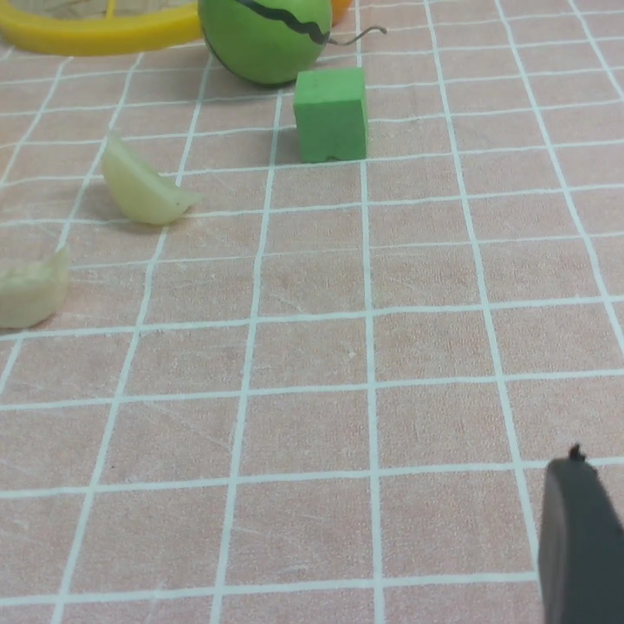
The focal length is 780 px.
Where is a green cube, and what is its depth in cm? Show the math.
Pixel: (330, 100)
Edges: (327, 70), (334, 158)
Apparent size = √((334 − 327)² + (158 − 70)²) = 88 px
Real size ≈ 4.5 cm
Depth = focal length × real size ÷ apparent size = 780 × 4.5 ÷ 88 = 39.9 cm
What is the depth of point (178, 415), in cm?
29.9
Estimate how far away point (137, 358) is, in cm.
32.3
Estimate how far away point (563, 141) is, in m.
0.420
